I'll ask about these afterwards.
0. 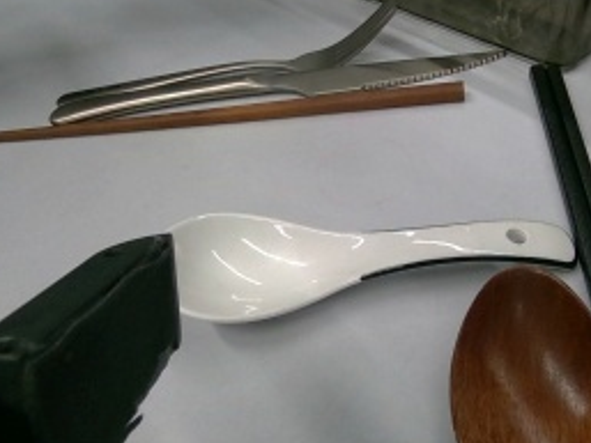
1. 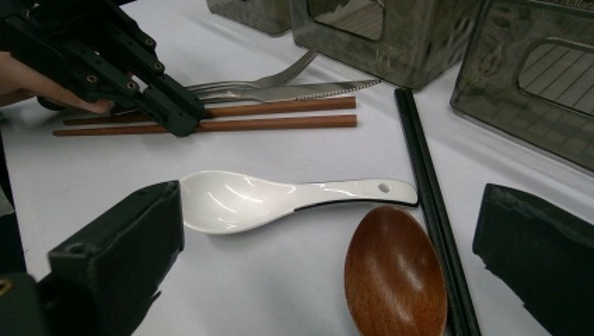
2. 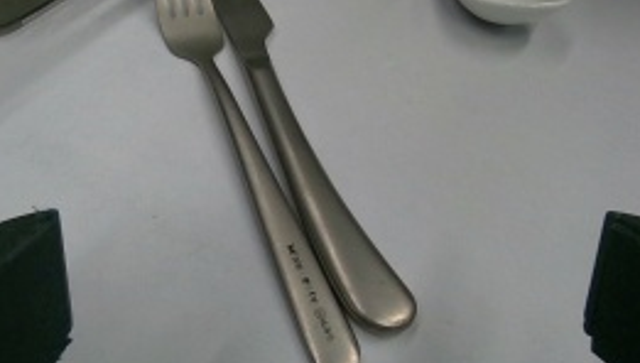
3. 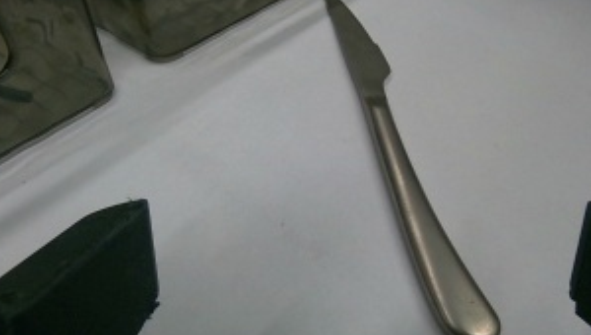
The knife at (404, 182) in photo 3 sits 167 millimeters from the camera.
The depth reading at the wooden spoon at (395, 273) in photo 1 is 134 millimeters.
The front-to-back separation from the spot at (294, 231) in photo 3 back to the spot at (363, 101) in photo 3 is 46 millimeters.
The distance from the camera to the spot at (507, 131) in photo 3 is 196 millimeters.
